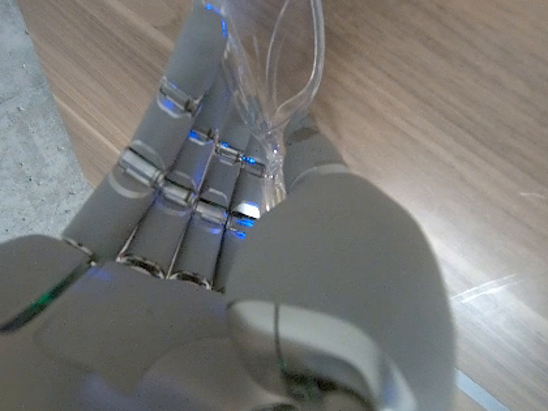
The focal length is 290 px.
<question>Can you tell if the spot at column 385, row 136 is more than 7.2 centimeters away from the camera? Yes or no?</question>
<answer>yes</answer>
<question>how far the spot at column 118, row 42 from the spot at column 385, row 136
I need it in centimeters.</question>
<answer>~20.0 centimeters</answer>
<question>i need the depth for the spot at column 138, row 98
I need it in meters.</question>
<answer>Estimated at 0.237 meters.</answer>
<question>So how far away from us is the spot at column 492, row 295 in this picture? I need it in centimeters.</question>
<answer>Estimated at 16.9 centimeters.</answer>
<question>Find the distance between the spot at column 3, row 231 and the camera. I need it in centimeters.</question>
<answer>Its depth is about 38.6 centimeters.</answer>
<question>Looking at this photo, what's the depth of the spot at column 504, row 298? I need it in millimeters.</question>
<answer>It's about 166 millimeters away.</answer>
